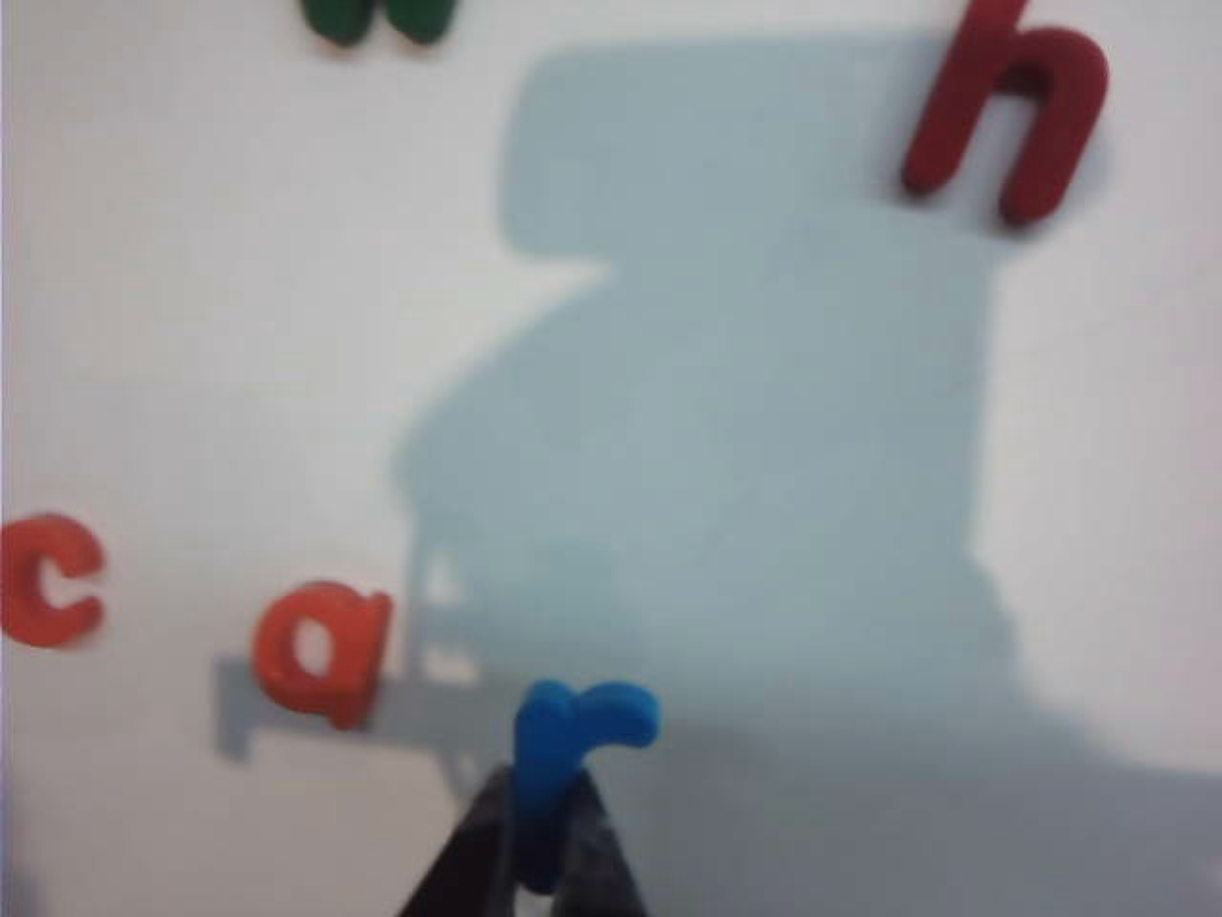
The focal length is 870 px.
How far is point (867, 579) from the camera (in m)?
0.13
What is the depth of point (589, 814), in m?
0.09
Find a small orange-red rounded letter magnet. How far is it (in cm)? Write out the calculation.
Position in the image: (354, 619)
Endpoints: (304, 710), (333, 584)
Size in the image = √((333 − 304)² + (710 − 584)²) = 129 px
Physical size ≈ 2.2 cm
Distance = focal length × physical size / size in the image = 870 × 2.2 / 129 = 14.8 cm
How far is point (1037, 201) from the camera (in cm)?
11.4
